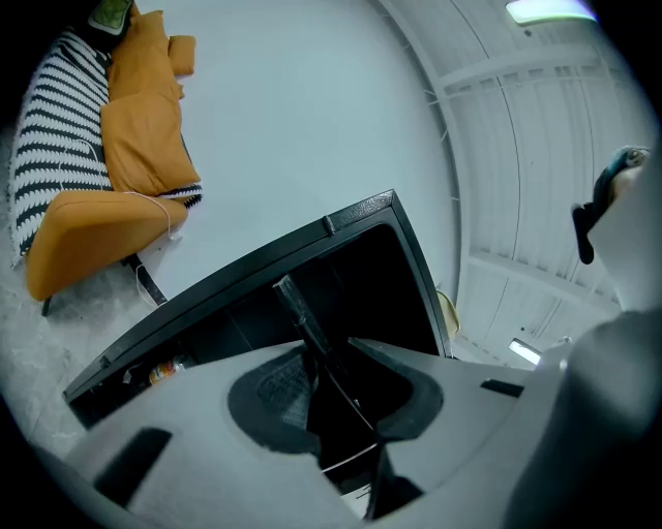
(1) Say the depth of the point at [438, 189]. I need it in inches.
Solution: The camera is 49.6 in from the point at [438, 189].
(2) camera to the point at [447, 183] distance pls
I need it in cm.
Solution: Around 129.9 cm.
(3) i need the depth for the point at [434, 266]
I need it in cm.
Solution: Approximately 154.4 cm.
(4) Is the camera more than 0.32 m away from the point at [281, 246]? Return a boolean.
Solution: false
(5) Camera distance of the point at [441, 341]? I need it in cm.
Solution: Approximately 20.9 cm.
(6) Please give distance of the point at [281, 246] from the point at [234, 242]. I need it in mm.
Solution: My estimate is 732 mm.
